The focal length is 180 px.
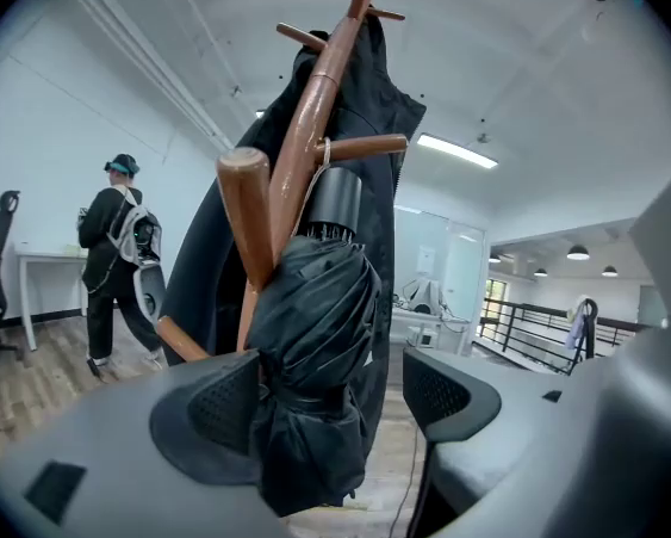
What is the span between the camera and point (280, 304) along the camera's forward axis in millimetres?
103

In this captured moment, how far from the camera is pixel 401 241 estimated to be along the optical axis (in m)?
3.17

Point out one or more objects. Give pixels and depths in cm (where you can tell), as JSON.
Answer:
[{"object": "folded black umbrella", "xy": [312, 321], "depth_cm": 10.0}, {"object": "long black coat", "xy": [391, 121], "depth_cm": 21.2}, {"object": "backpack", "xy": [140, 236]}, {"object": "wooden coat stand", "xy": [304, 121], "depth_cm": 12.8}]

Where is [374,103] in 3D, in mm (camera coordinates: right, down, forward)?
(57, -235, 199)

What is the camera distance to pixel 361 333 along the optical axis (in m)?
0.11

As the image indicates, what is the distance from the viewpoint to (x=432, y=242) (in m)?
3.16

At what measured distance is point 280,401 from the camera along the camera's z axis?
99 millimetres

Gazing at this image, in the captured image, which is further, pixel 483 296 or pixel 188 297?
pixel 483 296

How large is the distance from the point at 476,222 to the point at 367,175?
4183mm

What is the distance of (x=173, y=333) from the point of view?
11.9 centimetres

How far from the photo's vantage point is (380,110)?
205mm

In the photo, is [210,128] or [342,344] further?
[210,128]

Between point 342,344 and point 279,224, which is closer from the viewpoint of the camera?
point 342,344

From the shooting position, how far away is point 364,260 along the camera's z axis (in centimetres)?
11.2

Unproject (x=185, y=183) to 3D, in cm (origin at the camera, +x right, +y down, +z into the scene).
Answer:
(-247.7, -141.9, 227.6)

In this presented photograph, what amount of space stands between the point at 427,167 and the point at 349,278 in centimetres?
407.5

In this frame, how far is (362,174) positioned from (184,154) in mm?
3553

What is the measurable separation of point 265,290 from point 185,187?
139.24 inches
